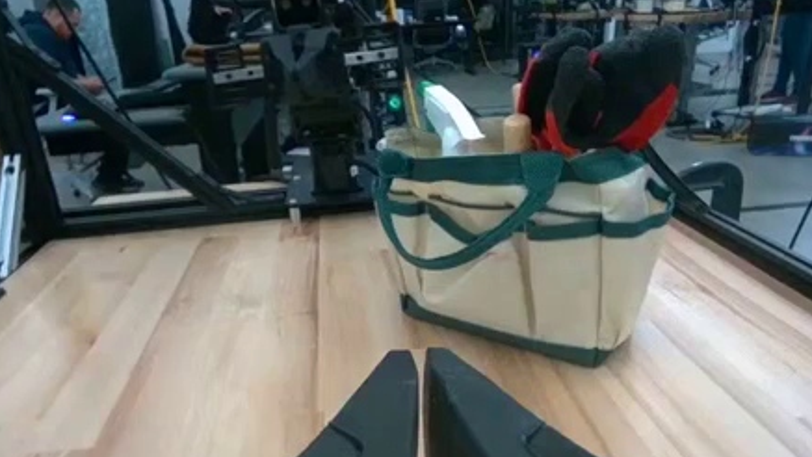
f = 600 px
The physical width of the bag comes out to 0.172 m.
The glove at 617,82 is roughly 0.071 m across.
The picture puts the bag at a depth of 0.379 m.
